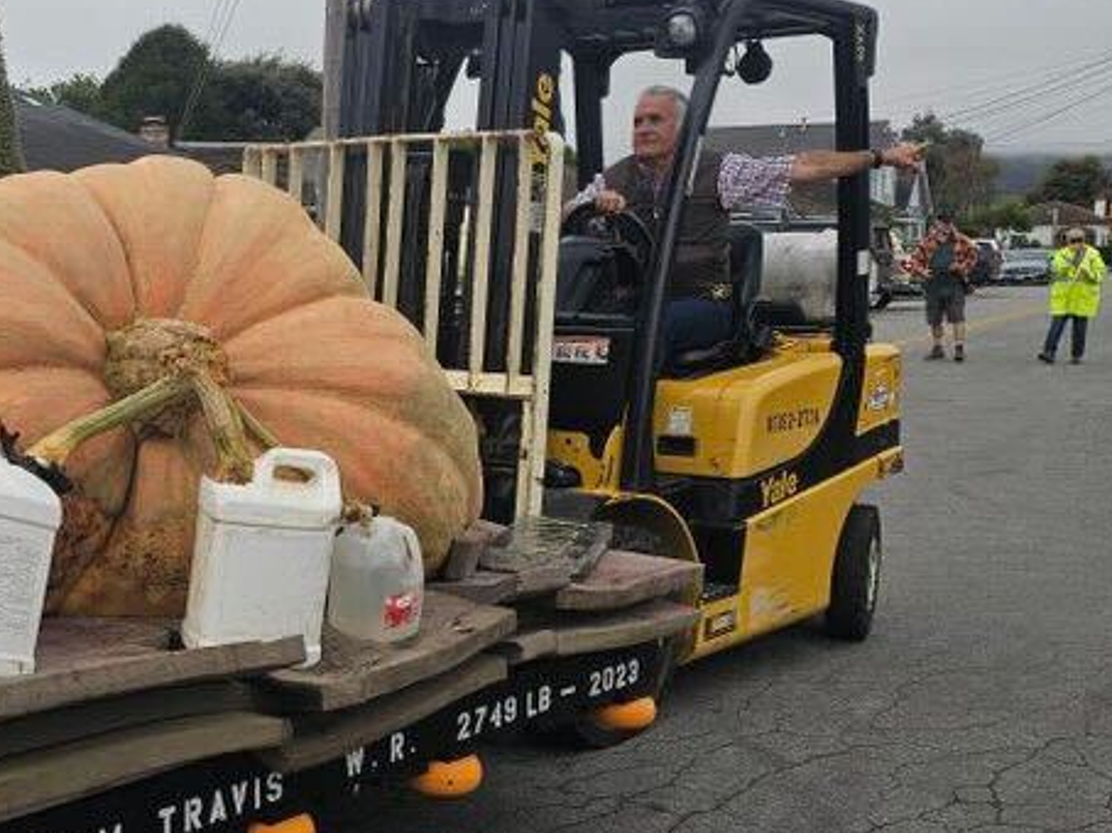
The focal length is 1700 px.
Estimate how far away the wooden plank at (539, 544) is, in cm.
481.2
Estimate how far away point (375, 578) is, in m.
3.580
